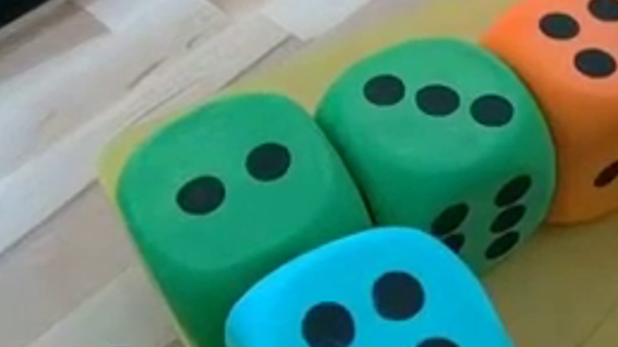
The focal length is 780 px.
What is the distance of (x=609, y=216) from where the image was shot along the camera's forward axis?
361 millimetres

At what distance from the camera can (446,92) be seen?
1.004 feet

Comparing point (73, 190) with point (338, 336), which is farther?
point (73, 190)

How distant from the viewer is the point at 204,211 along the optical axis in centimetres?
27.7

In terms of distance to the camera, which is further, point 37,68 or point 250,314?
point 37,68

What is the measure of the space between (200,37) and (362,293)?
0.250 meters

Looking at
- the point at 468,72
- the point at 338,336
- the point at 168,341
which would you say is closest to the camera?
the point at 338,336

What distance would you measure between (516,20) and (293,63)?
0.139 metres

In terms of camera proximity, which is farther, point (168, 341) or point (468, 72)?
point (168, 341)

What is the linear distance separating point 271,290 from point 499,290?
13.7cm

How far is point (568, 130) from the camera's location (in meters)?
0.305

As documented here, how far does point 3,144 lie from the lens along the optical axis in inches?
16.19

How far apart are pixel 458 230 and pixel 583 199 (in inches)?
2.80

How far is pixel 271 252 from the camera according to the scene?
266 mm

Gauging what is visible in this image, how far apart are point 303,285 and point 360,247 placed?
0.024 m

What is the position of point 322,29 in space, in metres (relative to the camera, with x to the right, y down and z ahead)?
(0.008, -0.081, 0.451)

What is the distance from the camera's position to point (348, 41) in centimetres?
42.5

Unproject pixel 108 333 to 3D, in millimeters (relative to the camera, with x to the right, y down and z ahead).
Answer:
(-87, 71, 341)

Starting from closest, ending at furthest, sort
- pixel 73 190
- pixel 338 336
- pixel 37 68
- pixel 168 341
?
pixel 338 336, pixel 168 341, pixel 73 190, pixel 37 68

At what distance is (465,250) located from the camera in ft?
1.034

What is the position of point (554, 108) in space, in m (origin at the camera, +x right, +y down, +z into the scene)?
(0.098, -0.025, 0.306)

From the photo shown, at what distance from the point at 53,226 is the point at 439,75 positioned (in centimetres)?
19.7

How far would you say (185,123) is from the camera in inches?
11.83
